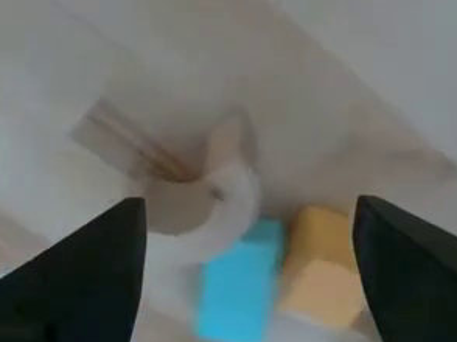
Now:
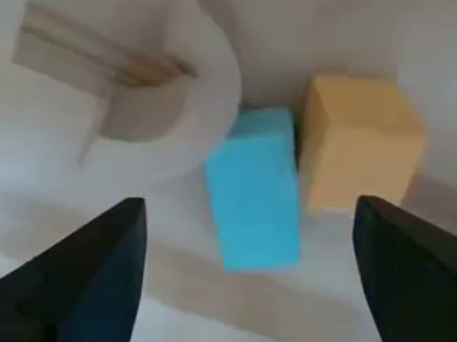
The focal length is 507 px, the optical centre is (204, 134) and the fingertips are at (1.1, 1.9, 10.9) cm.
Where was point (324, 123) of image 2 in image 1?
[308, 245]
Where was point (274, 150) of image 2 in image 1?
[264, 255]
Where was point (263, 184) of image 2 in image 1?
[249, 279]
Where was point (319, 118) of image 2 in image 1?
[304, 240]
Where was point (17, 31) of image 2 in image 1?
[83, 118]
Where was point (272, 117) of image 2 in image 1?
[268, 228]
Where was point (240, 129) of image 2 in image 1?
[243, 238]
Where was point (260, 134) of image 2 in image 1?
[256, 241]
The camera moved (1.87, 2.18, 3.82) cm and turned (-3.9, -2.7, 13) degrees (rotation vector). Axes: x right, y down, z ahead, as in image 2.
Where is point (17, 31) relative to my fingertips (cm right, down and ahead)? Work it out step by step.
In image 1: (83, 118)
Lens distortion: small
Corrected for the turn = (83, 118) rotated by (3.9, 2.7, -13) degrees = (103, 109)
Shift in x = 103 − 17 = 86 px
Pixels from centre = 103 − 204 = -101 px
Depth = (focal length × move right − pixels from centre × move ahead) / shift = (507 × 1.87 − (-101) × 3.82) / 86 = (948.09 − (-385.82)) / 86 = 1333.91 / 86 = 15.5 cm
Right of the camera = (x − centre x) × depth / focal length = (17 − 204) × 15.5 / 507 = -5.7 cm
Down from the camera = (y − centre y) × depth / focal length = (31 − 134) × 15.5 / 507 = -3.1 cm
Offset = (right, down, depth) − fingertips = (-5.7, -3.1, 15.5) − (1.1, 1.9, 10.9) = (-6.8, -5.0, 4.6) cm
If I closed now, would that point be between the fingertips? no
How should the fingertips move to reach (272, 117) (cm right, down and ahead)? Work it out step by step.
In image 1: (268, 228)
Lens distortion: small
Corrected for the turn = (268, 228) rotated by (3.9, 2.7, -13) degrees = (307, 174)
Shift in y = 174 − 117 = 57 px
Pixels from centre = 174 − 134 = 40 px
Depth = (focal length × move down − pixels from centre × move ahead) / shift = (507 × 2.18 − 40 × 3.82) / 57 = (1105.26 − 152.8) / 57 = 952.46 / 57 = 16.7 cm
Right of the camera = (x − centre x) × depth / focal length = (272 − 204) × 16.7 / 507 = 2.2 cm
Down from the camera = (y − centre y) × depth / focal length = (117 − 134) × 16.7 / 507 = -0.6 cm
Offset = (right, down, depth) − fingertips = (2.2, -0.6, 16.7) − (1.1, 1.9, 10.9) = (1.1, -2.5, 5.8) cm
If I closed now, would that point be between the fingertips? no
